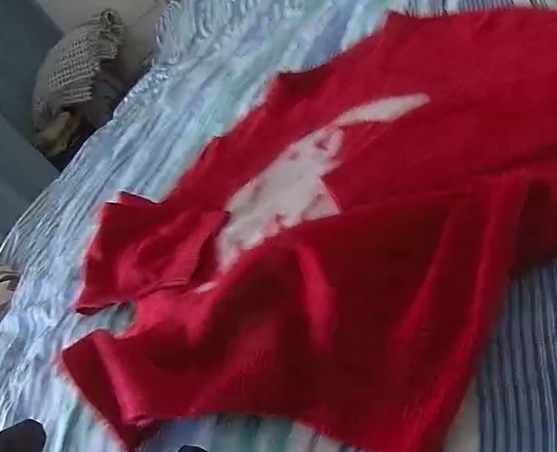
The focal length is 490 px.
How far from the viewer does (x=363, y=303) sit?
18.1 cm

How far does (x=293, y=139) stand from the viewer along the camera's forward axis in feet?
1.295

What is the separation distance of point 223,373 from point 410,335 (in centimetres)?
9.4

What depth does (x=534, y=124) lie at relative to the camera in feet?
0.729

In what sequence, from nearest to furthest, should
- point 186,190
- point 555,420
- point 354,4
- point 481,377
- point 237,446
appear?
point 555,420
point 481,377
point 237,446
point 186,190
point 354,4

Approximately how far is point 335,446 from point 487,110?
0.196 m

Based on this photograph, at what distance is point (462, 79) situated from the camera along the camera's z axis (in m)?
0.291

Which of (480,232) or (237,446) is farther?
(237,446)

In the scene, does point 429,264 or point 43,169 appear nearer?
point 429,264

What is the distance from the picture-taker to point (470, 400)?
0.147m

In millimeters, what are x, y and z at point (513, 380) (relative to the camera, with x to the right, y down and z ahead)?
(78, 51, 142)

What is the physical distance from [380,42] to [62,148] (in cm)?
211.9

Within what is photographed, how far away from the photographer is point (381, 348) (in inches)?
6.76

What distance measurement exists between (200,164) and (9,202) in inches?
70.18

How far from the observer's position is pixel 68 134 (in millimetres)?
2211

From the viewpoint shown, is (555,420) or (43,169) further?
(43,169)

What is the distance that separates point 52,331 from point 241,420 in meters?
0.393

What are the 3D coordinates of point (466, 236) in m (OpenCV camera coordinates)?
(0.066, 0.003, 0.163)

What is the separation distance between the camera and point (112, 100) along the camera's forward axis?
92.11 inches

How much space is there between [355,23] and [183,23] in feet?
4.404

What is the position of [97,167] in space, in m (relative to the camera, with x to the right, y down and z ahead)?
(-0.422, -0.144, 1.057)

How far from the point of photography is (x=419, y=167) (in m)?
0.252

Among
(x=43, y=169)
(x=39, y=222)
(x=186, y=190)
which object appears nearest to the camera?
(x=186, y=190)
